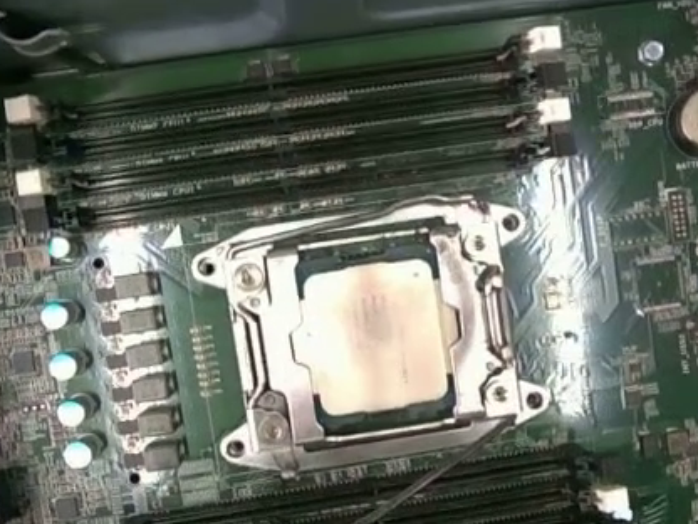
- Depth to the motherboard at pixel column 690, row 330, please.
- The motherboard at pixel column 690, row 330 has a depth from the camera of 213 millimetres.
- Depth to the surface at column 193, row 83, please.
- The surface at column 193, row 83 has a depth from the camera of 205 millimetres.
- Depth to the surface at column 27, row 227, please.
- The surface at column 27, row 227 has a depth from the camera of 185 millimetres.
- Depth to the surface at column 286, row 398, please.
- The surface at column 286, row 398 has a depth from the camera of 199 millimetres.
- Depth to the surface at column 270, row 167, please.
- The surface at column 270, row 167 has a depth from the camera of 205 millimetres.
